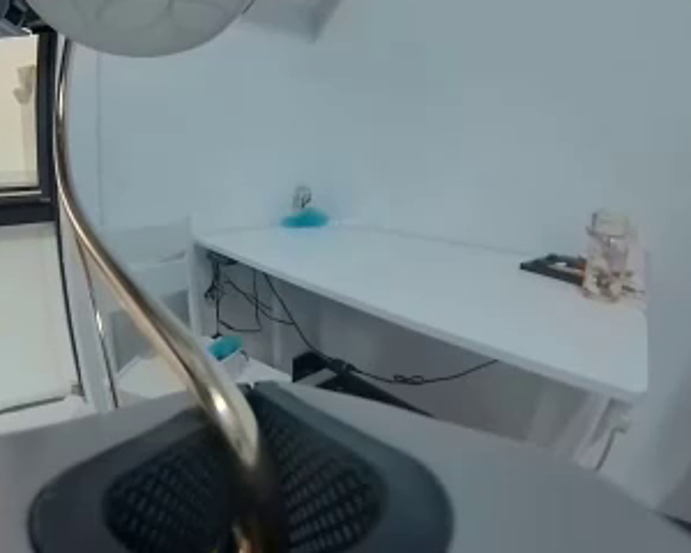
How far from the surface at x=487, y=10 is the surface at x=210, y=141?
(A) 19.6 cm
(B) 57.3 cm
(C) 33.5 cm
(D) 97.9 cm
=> (D)
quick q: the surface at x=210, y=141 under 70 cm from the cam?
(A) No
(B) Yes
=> (A)
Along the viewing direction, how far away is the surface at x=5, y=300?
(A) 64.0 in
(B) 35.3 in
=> (B)
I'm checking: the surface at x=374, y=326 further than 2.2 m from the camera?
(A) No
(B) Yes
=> (A)
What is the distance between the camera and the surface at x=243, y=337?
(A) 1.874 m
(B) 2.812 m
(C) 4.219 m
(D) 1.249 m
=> (D)
